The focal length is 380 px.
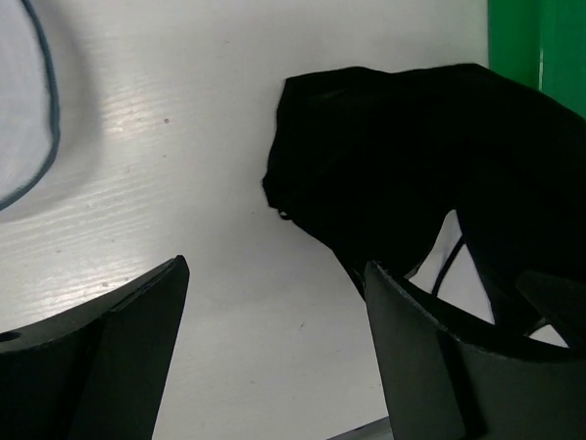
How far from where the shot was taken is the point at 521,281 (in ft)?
0.569

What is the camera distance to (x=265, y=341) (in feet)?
0.962

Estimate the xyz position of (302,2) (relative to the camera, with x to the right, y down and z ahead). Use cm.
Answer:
(0.6, -14.6, 25.6)

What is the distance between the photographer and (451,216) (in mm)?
311

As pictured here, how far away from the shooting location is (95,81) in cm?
23.6

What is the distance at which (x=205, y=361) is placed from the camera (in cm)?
28.5

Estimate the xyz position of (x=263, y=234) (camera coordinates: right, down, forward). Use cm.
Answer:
(-2.2, 1.1, 27.8)

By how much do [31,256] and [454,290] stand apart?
319mm

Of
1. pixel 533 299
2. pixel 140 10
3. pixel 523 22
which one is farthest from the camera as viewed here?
pixel 523 22

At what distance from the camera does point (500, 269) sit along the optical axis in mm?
185

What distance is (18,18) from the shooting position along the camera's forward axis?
18.9cm

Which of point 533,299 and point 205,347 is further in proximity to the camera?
point 205,347

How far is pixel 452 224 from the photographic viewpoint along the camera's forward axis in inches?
12.30

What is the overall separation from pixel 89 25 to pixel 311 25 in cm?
14.0

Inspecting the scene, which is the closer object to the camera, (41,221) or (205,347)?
(41,221)

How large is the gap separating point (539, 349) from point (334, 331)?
0.808 ft

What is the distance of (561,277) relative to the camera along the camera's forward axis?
16.2 centimetres

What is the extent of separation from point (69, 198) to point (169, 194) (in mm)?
62

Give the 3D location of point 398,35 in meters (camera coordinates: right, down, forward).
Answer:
(0.076, -0.132, 0.275)

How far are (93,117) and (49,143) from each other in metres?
0.053

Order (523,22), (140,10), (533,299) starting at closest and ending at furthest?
1. (533,299)
2. (140,10)
3. (523,22)

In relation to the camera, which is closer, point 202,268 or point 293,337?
point 202,268

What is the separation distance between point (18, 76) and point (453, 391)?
0.241m
